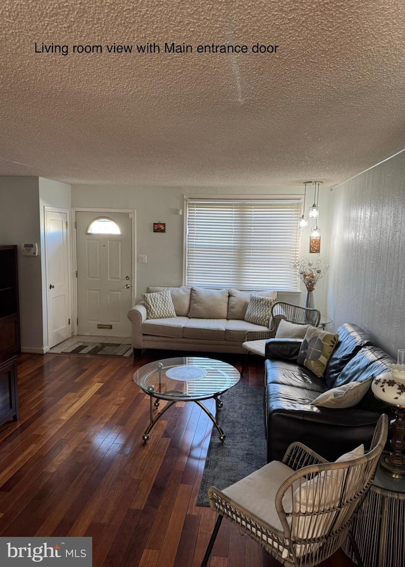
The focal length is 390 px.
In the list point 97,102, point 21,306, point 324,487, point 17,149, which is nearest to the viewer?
point 324,487

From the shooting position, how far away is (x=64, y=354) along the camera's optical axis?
5473 mm

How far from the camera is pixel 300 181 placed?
5.14 meters

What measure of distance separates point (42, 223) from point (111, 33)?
14.4ft

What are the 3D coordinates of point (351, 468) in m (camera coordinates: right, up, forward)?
(0.60, -0.75, 1.58)

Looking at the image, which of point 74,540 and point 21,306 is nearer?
point 74,540

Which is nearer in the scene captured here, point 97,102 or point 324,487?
point 324,487

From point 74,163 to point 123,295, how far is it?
2.67m

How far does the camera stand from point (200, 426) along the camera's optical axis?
3.49 m

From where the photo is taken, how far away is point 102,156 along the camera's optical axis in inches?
142

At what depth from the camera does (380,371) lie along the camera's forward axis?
8.37ft

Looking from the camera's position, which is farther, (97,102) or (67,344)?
(67,344)

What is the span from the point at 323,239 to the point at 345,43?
15.0 ft

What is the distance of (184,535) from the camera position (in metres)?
2.21

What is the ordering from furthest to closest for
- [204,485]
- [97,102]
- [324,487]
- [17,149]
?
1. [17,149]
2. [204,485]
3. [97,102]
4. [324,487]

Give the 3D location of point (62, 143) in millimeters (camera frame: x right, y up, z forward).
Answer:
(-1124, 1126, 3150)

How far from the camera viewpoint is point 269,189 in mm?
5844

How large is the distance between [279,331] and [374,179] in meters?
1.97

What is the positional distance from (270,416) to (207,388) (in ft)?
2.80

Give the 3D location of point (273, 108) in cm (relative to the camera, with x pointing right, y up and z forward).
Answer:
(39, 97, 216)

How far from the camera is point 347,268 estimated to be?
4531 millimetres

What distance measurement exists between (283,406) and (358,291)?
6.31 feet

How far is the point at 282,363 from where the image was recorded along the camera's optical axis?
12.7 ft
